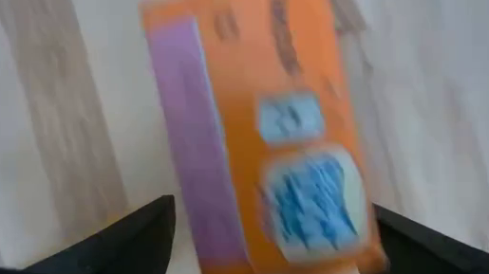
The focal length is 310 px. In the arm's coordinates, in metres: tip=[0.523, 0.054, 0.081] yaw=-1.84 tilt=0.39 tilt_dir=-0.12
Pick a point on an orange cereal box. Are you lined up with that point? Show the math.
Orange cereal box: at (266, 136)
Where the gripper would land: (260, 209)
Offset right in the picture ~ 0.000 m
Offset up in the picture ~ 0.022 m
Picture right, in the arm's axes = (cos(yaw), sin(yaw)) = (cos(-1.84), sin(-1.84)) = (-0.266, -0.964)
Picture up, in the arm's axes = (-sin(yaw), cos(yaw)) = (0.964, -0.266)
Move = offset right * picture right + offset up * picture up = 0.000 * (-0.266, -0.964) + 0.022 * (0.964, -0.266) = (0.021, -0.006) m
Target = tip + move = (0.523, 0.054) + (0.021, -0.006) = (0.544, 0.048) m
Length of the move = sqrt(0.021**2 + (-0.006)**2) = 0.022 m
Lined up (within 0.02 m)? 0.022 >= 0.02, so no
